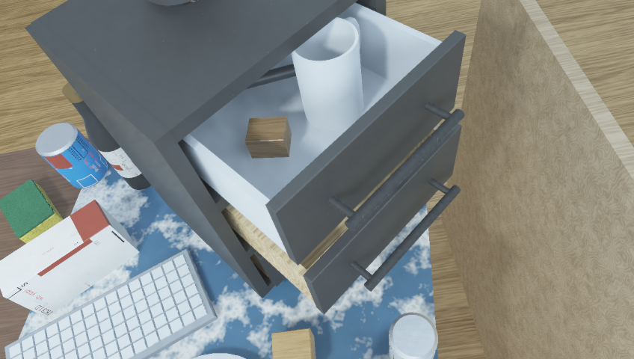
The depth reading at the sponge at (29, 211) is 0.796 m.
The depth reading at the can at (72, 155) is 0.777 m.
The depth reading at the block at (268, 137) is 0.472 m.
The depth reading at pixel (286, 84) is 0.556 m.
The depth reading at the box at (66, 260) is 0.663 m.
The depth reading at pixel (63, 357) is 0.656 m.
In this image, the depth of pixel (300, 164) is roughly 0.485 m.
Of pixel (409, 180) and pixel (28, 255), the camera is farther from pixel (28, 255).
